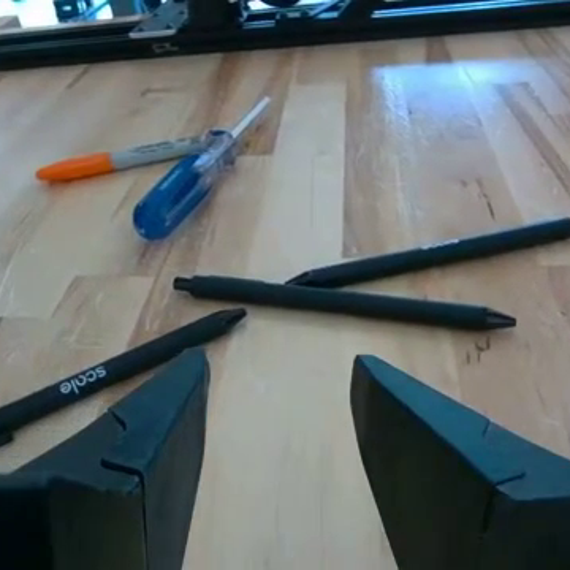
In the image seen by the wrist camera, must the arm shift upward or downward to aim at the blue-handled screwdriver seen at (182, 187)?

Up.

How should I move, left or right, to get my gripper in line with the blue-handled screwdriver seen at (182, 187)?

Left.

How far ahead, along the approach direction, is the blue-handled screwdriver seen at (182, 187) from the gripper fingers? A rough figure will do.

19 cm.

